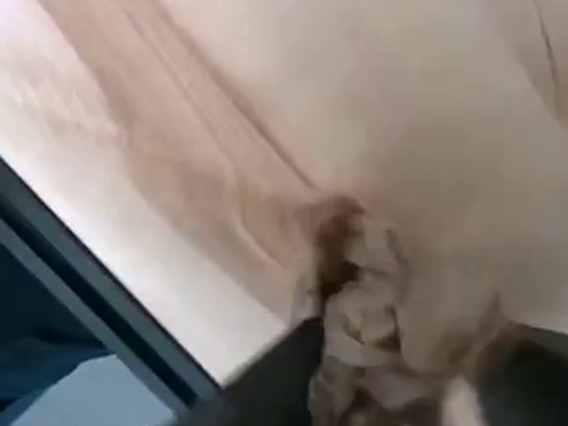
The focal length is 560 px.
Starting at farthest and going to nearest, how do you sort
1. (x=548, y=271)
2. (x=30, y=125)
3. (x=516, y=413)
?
(x=30, y=125) → (x=548, y=271) → (x=516, y=413)

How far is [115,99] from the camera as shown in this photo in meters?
0.109

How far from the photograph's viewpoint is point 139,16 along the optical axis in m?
0.099

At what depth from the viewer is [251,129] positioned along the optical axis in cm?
10.1

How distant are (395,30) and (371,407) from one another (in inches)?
2.44

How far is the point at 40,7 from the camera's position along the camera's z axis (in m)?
0.105

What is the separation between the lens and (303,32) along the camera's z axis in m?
0.090

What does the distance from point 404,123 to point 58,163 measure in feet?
0.239

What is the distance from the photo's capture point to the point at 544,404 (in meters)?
0.065

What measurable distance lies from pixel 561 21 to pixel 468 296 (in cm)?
4.6

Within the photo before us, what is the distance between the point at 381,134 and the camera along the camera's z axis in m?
0.092

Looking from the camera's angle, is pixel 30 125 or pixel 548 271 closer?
pixel 548 271

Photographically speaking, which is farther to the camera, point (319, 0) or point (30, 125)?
point (30, 125)

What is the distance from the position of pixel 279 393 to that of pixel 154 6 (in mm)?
66

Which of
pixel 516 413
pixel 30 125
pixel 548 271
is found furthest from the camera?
pixel 30 125

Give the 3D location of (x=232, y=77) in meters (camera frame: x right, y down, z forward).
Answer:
(-0.008, -0.023, 0.098)

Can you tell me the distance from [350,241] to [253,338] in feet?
0.127

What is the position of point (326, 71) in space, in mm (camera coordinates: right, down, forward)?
(7, -23, 91)

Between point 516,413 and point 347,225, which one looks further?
point 347,225

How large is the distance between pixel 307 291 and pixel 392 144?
0.034 metres

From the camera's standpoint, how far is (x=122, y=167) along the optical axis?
116 millimetres

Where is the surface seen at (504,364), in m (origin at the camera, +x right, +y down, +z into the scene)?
(0.032, 0.022, 0.077)

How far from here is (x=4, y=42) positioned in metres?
0.111
